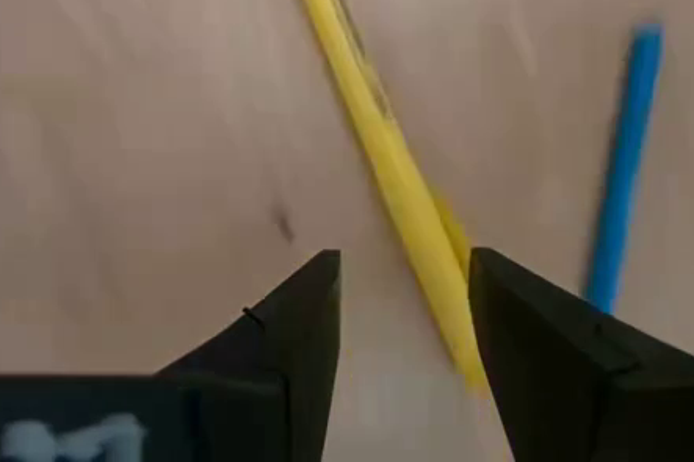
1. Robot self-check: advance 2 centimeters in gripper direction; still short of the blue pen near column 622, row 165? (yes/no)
Yes
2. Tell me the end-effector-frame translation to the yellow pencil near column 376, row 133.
It's 0.5 centimeters to the left, 2.1 centimeters up and 3.3 centimeters forward in the gripper's frame.
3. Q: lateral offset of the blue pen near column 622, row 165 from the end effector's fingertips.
About 6.9 centimeters to the right.
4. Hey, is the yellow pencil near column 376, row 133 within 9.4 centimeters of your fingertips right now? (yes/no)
Yes
